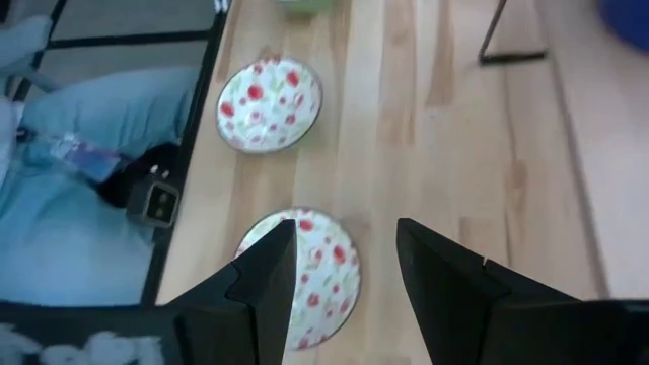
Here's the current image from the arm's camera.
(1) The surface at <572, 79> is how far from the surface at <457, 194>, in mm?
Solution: Somewhere around 157 millimetres.
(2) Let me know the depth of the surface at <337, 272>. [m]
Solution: Approximately 0.325 metres.
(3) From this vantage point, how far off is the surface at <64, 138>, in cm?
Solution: Close to 70.4 centimetres.
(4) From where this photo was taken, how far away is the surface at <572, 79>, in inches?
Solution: Around 8.2 inches.
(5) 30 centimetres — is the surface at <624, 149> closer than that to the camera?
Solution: Yes
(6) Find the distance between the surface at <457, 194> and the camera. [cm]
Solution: It's about 34.3 centimetres away.
